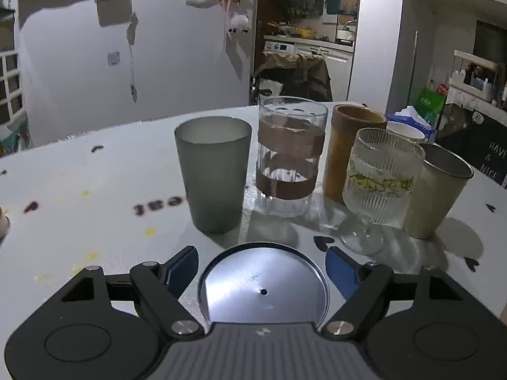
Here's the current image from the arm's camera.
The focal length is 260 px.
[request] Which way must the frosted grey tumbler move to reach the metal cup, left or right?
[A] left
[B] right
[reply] [B] right
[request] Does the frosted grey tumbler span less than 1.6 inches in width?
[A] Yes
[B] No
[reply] [B] No
